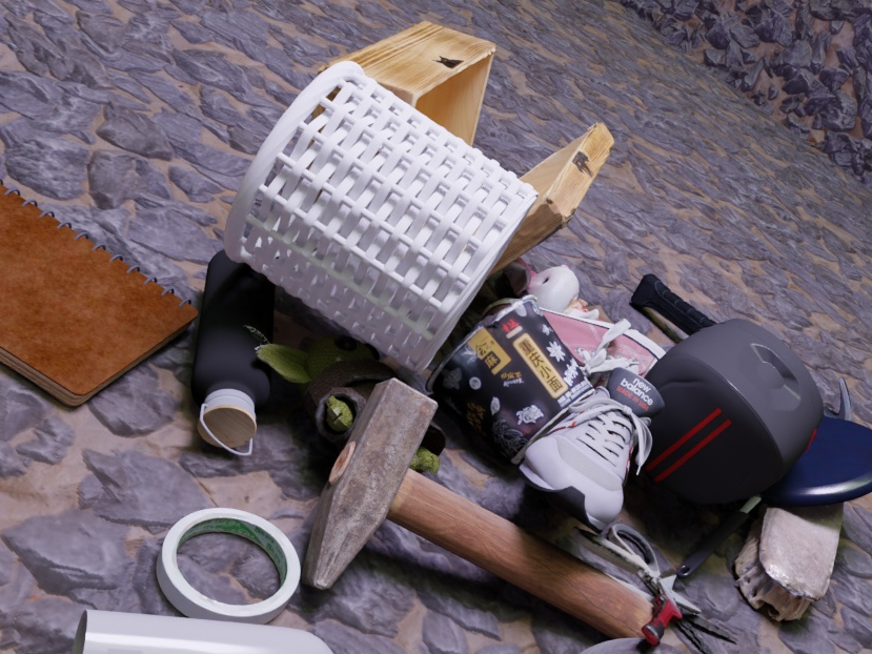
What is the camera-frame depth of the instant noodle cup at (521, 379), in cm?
91.2
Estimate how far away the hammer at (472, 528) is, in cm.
75.1
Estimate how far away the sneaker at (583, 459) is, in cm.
82.7
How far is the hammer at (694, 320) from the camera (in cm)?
123.7
